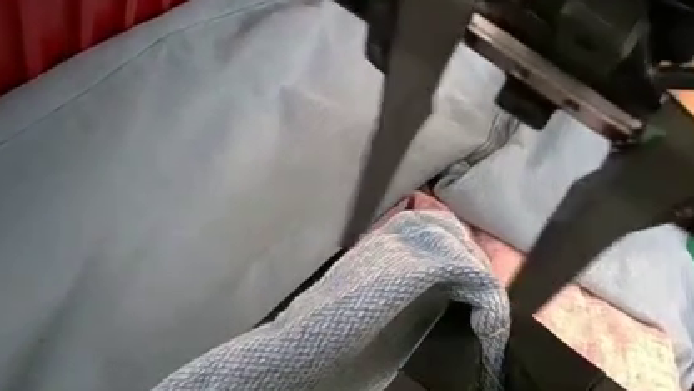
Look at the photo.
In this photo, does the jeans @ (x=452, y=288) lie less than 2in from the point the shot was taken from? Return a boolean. false
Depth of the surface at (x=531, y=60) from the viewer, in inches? 6.5in
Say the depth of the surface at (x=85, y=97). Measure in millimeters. 329mm
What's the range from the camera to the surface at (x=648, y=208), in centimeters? 15.2cm
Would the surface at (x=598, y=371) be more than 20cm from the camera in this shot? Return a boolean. false
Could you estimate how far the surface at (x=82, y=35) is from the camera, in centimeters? 30.8cm
